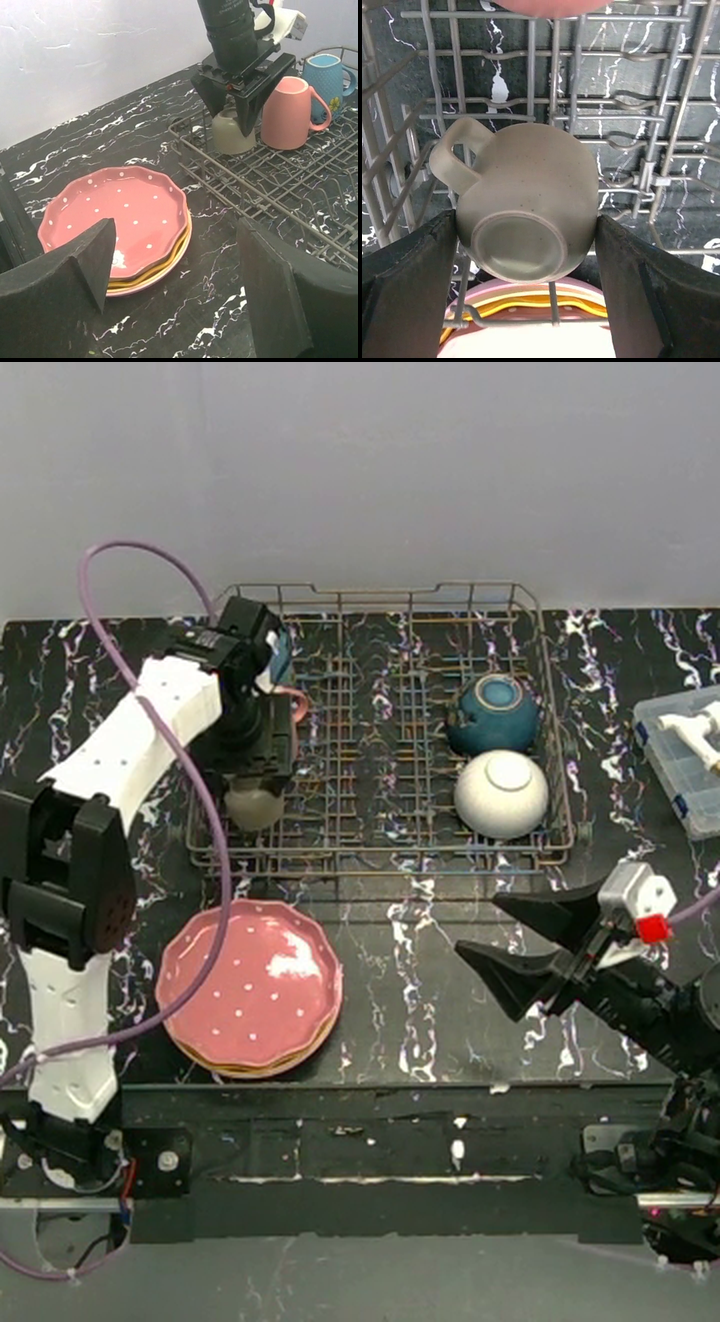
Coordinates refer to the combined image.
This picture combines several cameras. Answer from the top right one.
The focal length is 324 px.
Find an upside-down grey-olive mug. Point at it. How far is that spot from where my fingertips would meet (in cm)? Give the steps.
Where the fingertips would meet: at (525, 220), depth ≈ 14.9 cm
Upside-down grey-olive mug: at (525, 197), depth ≈ 12.2 cm
Ahead = object depth − fingertip depth = 12.2 − 14.9 = -2.7 cm
Right of the fingertips ≈ 0.0 cm
Down from the fingertips ≈ -1.2 cm
Distance = √(ahead² + right² + down²) = √((-2.7)² + 0.0² + (-1.2)²) = 3.0 cm
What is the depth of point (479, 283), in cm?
30.5
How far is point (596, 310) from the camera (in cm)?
26.5
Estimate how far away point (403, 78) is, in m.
0.199
